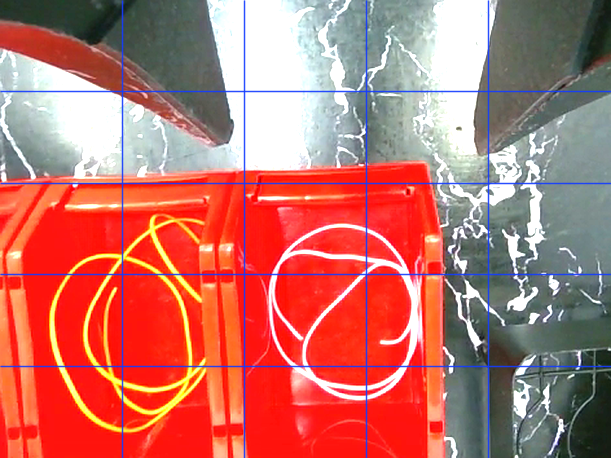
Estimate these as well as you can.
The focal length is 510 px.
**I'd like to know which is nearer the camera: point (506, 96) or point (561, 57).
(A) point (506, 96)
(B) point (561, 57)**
(B)

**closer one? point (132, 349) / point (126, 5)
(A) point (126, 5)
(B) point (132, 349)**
(A)

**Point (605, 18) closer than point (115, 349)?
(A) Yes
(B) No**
(A)

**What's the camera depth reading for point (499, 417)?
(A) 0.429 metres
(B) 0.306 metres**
(B)

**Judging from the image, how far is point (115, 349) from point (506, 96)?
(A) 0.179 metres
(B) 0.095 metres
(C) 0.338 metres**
(C)

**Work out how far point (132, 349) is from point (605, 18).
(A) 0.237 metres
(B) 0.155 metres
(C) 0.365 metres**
(C)

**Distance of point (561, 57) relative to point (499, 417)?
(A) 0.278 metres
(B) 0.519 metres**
(A)

